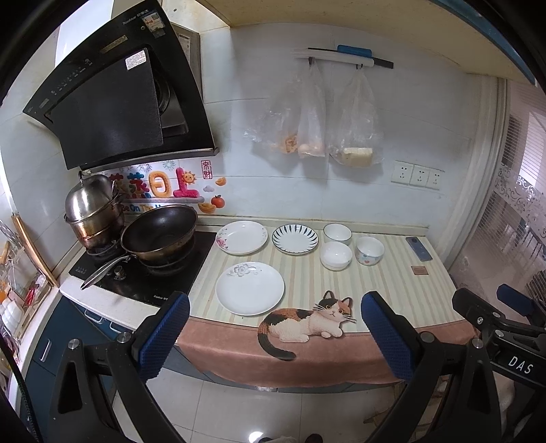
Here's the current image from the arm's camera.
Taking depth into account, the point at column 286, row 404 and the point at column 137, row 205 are 1.360 metres apart.
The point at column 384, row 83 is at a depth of 0.503 metres.
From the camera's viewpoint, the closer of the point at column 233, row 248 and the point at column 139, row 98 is the point at column 139, row 98.
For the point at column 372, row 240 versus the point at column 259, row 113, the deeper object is the point at column 372, row 240.
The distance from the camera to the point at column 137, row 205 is 0.925 metres.
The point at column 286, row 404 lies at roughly 0.873 metres from the camera.
